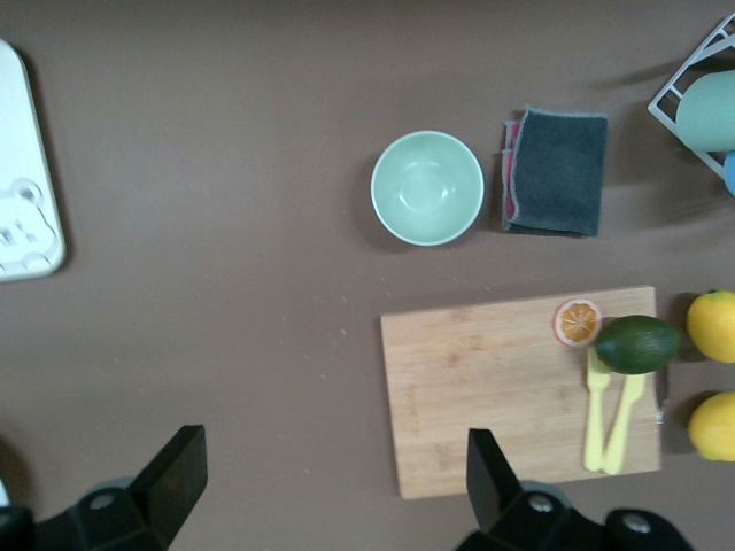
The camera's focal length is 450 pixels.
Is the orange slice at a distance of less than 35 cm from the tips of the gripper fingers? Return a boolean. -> false
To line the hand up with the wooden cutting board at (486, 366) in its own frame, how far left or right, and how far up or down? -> right 15.5 cm, then down 9.2 cm
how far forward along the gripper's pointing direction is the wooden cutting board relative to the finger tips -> 36.6 cm
